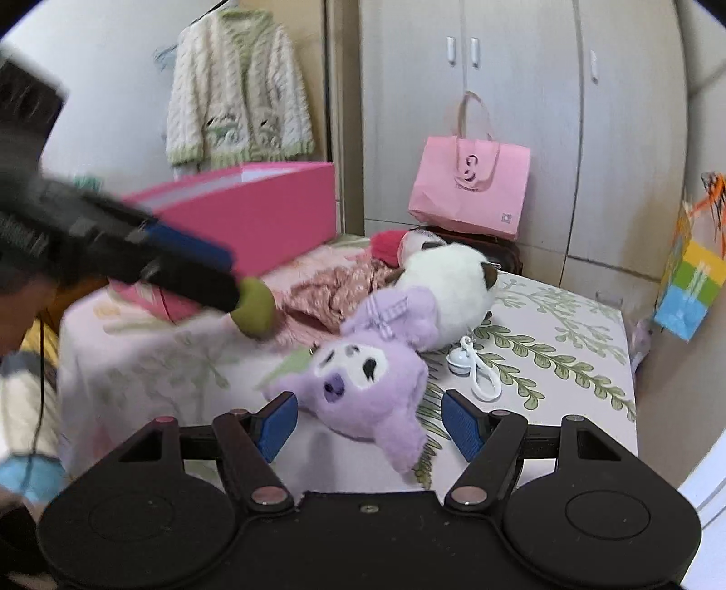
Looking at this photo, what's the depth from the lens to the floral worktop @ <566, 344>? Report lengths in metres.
0.256 metres, roughly.
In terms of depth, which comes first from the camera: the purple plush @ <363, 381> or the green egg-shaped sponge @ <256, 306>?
It's the purple plush.
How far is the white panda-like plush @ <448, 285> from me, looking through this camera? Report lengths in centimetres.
The white panda-like plush @ <448, 285> sits about 21.5 centimetres away.
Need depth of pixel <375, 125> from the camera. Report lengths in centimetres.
Somewhere near 99.6 centimetres.
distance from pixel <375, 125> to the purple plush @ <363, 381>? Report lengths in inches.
My estimate is 42.3 inches.
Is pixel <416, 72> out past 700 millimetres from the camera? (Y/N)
Y.
